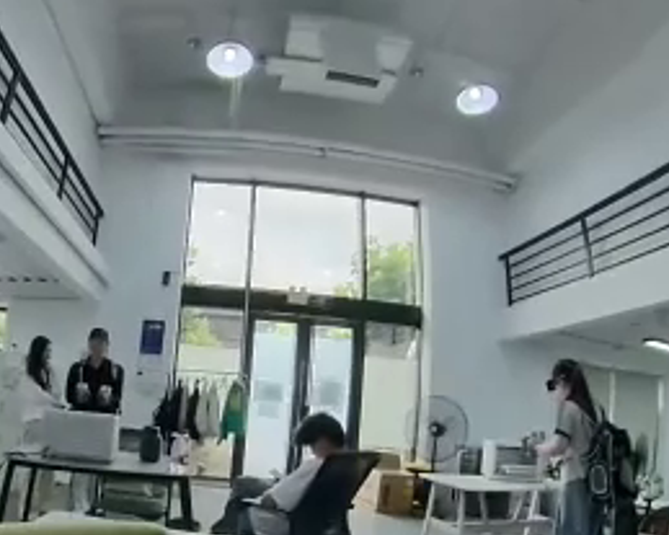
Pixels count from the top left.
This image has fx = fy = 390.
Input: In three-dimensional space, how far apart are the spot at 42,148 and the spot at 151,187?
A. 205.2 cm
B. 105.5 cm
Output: A
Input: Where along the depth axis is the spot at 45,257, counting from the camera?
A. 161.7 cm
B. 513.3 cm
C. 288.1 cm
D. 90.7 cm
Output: C
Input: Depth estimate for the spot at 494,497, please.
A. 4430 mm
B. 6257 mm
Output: A
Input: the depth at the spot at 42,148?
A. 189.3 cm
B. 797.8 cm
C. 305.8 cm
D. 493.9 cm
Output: C
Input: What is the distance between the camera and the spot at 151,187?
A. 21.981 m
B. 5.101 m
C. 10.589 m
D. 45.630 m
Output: B
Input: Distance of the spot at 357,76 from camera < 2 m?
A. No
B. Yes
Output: A
